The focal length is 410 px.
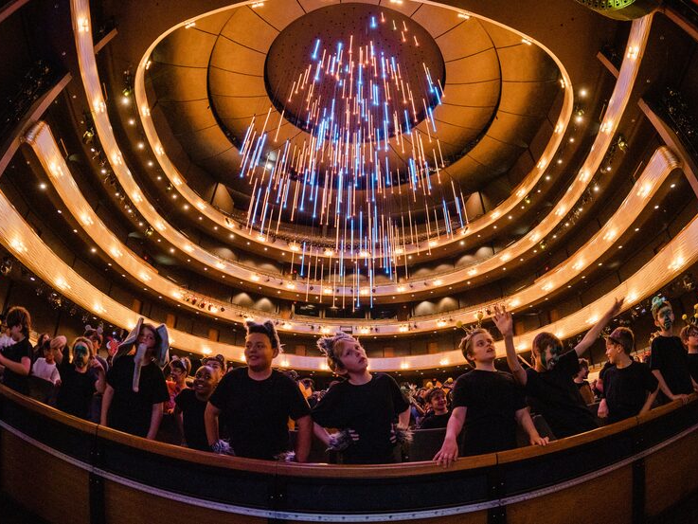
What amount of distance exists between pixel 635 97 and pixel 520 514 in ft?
45.0

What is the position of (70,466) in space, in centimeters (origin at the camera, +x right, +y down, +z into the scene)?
(-184, 135, 271)

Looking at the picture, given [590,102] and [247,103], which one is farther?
[247,103]

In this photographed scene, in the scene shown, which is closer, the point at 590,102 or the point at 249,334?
the point at 249,334

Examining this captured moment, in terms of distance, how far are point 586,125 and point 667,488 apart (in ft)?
54.7

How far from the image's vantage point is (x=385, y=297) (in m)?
25.0

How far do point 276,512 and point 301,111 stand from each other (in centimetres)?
2073

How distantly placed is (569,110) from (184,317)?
20.1 m

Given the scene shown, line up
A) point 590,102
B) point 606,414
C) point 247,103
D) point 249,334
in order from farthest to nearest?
point 247,103, point 590,102, point 606,414, point 249,334

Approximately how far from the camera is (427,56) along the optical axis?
17457mm

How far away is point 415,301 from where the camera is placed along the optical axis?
2559cm

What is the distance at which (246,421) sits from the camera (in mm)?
2712

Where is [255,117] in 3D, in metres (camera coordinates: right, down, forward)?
(-4.78, -7.35, 20.75)

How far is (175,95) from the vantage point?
1851 cm

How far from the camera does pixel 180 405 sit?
3.57 m

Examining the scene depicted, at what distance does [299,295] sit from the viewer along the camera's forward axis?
972 inches

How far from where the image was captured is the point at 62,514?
2.69 meters

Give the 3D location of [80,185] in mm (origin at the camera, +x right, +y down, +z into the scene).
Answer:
(-10205, -2922, 15565)

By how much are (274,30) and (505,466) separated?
17933mm

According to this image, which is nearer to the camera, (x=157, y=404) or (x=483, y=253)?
(x=157, y=404)

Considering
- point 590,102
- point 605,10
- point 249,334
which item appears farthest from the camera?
point 590,102

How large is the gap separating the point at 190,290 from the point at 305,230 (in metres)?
9.26

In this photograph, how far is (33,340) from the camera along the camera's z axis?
12.8 meters
